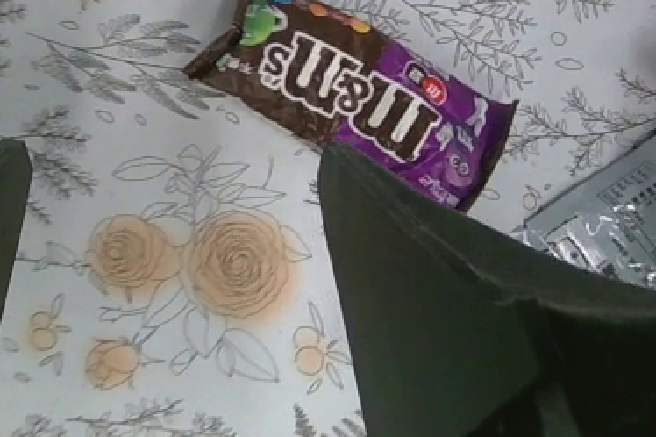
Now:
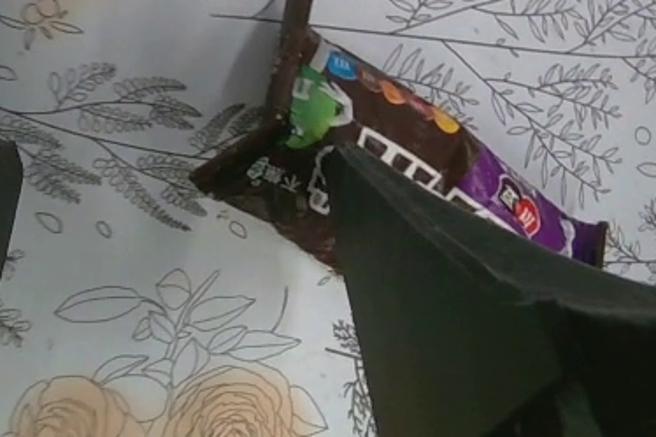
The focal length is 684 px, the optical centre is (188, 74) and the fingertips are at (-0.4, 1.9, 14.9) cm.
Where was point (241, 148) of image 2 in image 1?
[211, 49]
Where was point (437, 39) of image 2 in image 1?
out of view
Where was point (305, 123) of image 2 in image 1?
[252, 30]
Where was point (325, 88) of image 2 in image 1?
[267, 9]
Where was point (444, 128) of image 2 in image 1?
[358, 29]
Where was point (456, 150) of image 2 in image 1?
[371, 44]
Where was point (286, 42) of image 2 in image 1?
out of view
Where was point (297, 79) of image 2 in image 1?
[248, 6]
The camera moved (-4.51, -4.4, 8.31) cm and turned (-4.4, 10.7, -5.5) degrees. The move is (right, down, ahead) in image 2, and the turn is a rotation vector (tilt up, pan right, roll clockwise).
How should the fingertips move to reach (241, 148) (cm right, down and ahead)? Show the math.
In image 1: (211, 49)
Lens distortion: small
Without the rotation = (211, 49) rotated by (4.4, -10.7, 5.5) degrees = (87, -8)
Shift in y = -8 - 148 = -156 px
Pixels from centre = -8 - 74 = -82 px
Depth = (focal length · move down - pixels from centre · move ahead) / shift = (684 · (-4.4) - (-82) · 8.31) / (-156) = (-3009.6 - (-681.42)) / (-156) = -2328.18 / (-156) = 14.9 cm
Right of the camera = (x - centre x) · depth / focal length = (241 - 188) · 14.9 / 684 = 1.2 cm
Down from the camera = (y - centre y) · depth / focal length = (148 - 74) · 14.9 / 684 = 1.6 cm
From the fingertips = (right, down, depth) - fingertips = (1.2, 1.6, 14.9) - (-0.4, 1.9, 14.9) = (1.6, -0.3, 0.0) cm
Would the fingertips close on that exact spot? yes
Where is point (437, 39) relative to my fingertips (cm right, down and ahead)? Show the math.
In image 1: out of view, so can't triangulate
Depth by eye ≈ 19.3 cm
Right of the camera = (x - centre x) · depth / focal length = (437 - 188) · 19.3 / 684 = 7.0 cm
Down from the camera = (y - centre y) · depth / focal length = (39 - 74) · 19.3 / 684 = -1.0 cm
From the fingertips = (right, down, depth) - fingertips = (7.0, -1.0, 19.3) - (-0.4, 1.9, 14.9) = (7.4, -2.9, 4.4) cm
Would the fingertips close on that exact spot? no
